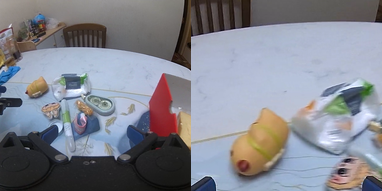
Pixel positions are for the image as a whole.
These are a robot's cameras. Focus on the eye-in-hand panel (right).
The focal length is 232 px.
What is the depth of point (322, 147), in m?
0.276
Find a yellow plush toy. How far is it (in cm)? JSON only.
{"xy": [259, 142], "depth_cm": 23.4}
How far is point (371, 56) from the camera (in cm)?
44.3
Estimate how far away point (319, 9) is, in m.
1.186
